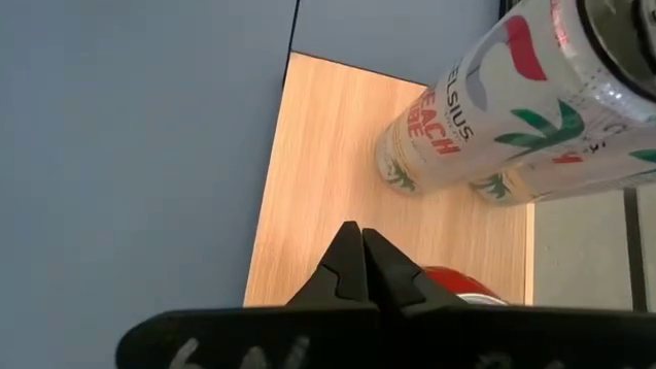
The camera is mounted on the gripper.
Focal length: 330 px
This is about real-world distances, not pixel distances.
[INFO] the spot at 571,208 / the spot at 367,209 distance: 1315 millimetres.
[INFO] camera range to the spot at 367,209: 224 millimetres.
[INFO] dist the spot at 305,279 to the spot at 443,27: 264 millimetres.
[INFO] foreground pick, the spot at 310,168 vs the spot at 571,208: The spot at 310,168.
[INFO] the spot at 79,255 depth from viewpoint: 224 millimetres.
[INFO] camera range to the spot at 443,27: 313 millimetres.
[INFO] est. distance the spot at 310,168 to the spot at 472,32: 225 millimetres.
[INFO] the spot at 305,279 z-depth: 208 millimetres.
